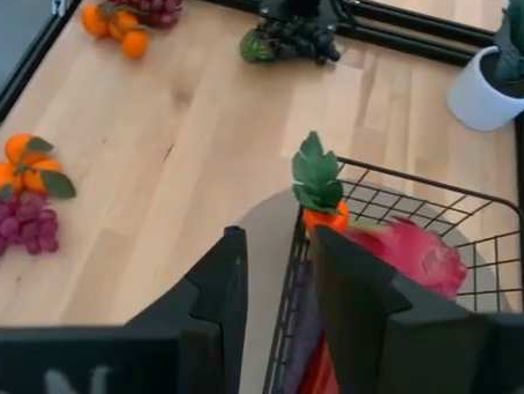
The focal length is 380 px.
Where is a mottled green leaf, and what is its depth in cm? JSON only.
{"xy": [60, 186], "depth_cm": 46.1}
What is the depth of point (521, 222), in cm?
49.7
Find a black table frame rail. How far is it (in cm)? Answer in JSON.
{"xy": [419, 46], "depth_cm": 59.9}
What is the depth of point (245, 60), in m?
0.583
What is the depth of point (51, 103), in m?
0.532
